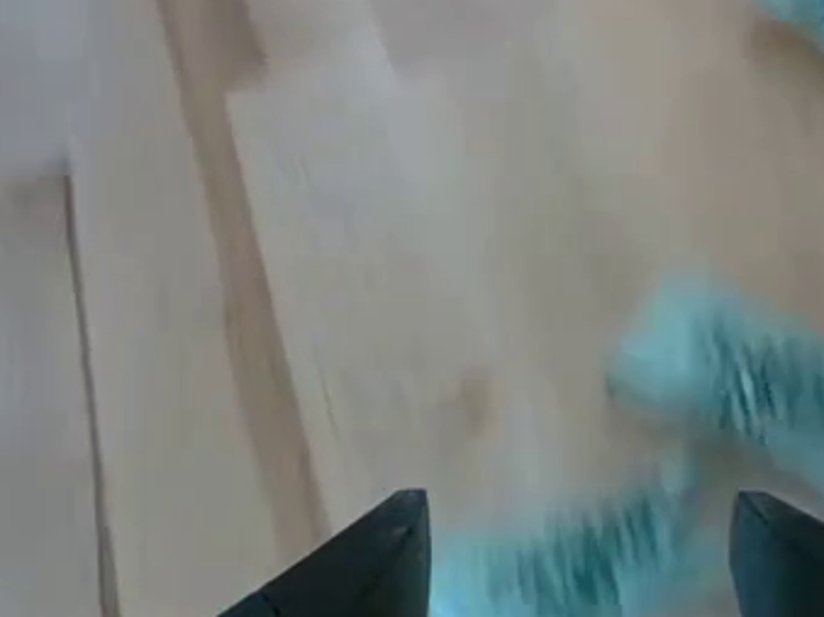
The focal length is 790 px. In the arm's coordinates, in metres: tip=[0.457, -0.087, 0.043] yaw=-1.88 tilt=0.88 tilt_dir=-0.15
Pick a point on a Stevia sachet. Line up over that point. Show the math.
Stevia sachet: pixel (569, 581)
Going straight down, the gripper lands at: (598, 563)
Error right in the image: about -0.005 m
Error up in the image: about -0.003 m
Image right, in the arm's axes = (cos(yaw), sin(yaw)) = (cos(-1.88), sin(-1.88)) = (-0.304, -0.953)
Image up, in the arm's axes = (-sin(yaw), cos(yaw)) = (0.953, -0.304)
Move = error right * image right + error up * image up = -0.005 * (-0.304, -0.953) + (-0.003) * (0.953, -0.304) = (-0.001, 0.006) m
New position = tip + move = (0.457, -0.087) + (-0.001, 0.006) = (0.456, -0.081) m
Distance to move = sqrt((-0.001)^2 + 0.006^2) = 0.006 m
Lined up to begin with (within 0.02 m)? 0.006 < 0.02, so yes
